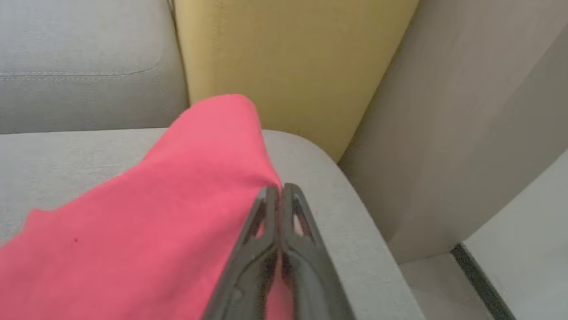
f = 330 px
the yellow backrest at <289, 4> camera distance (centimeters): 39
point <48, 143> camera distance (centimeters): 33
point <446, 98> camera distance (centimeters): 45
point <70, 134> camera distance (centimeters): 35
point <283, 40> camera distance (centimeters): 42
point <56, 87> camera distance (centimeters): 44
